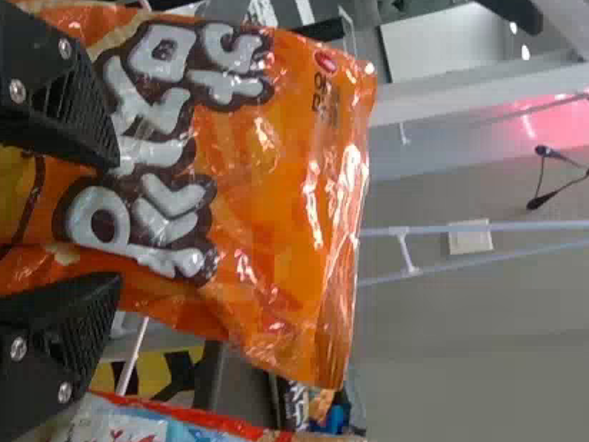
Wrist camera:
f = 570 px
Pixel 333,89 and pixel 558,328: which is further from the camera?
pixel 558,328
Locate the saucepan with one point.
not in frame
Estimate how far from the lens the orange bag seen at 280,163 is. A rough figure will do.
0.21 m
